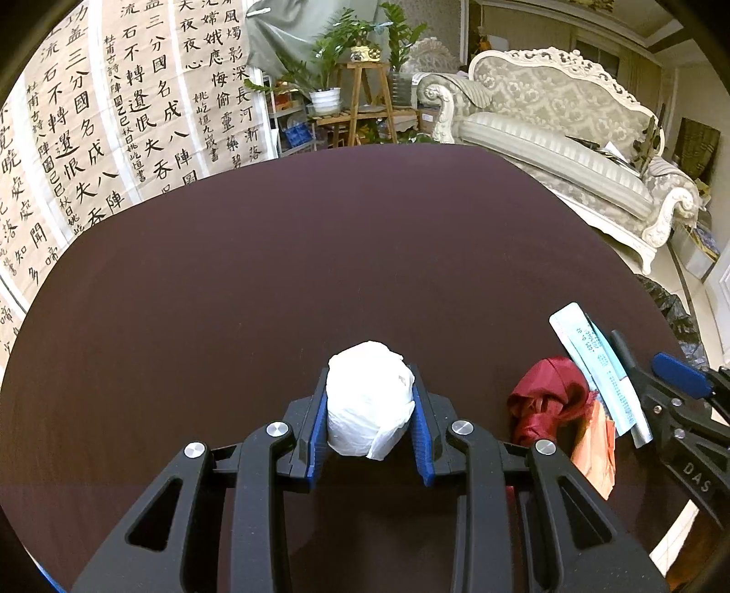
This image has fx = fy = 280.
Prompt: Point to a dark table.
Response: (319,255)

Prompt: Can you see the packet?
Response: Yep.

